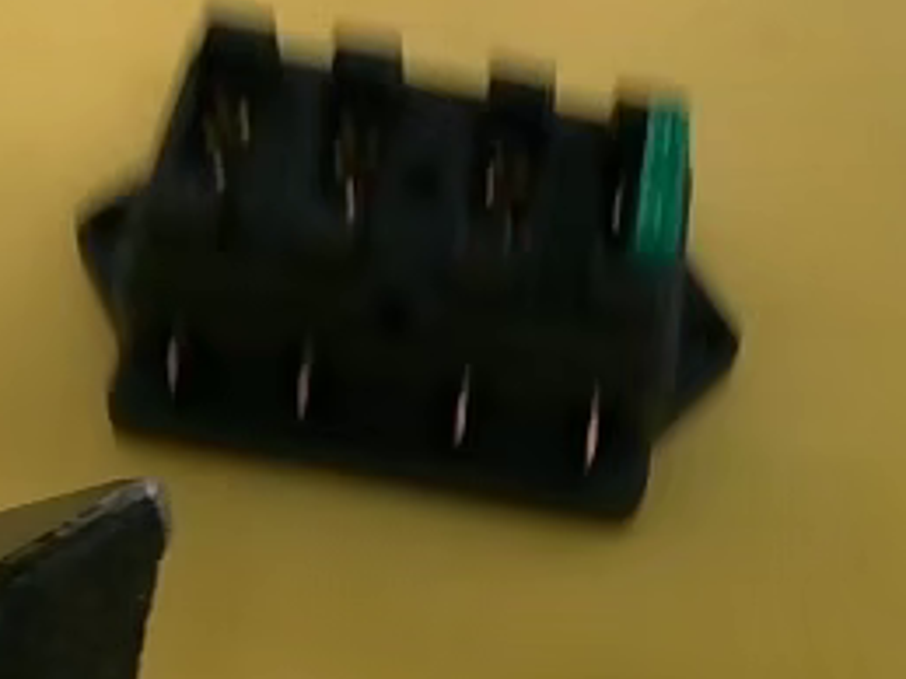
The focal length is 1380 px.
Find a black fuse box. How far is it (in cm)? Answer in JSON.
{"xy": [372, 271], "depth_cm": 15.1}
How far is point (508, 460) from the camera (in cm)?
16.0
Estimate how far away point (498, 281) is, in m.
0.151
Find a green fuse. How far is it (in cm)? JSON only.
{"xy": [659, 218], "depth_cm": 15.1}
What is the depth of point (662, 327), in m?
0.153
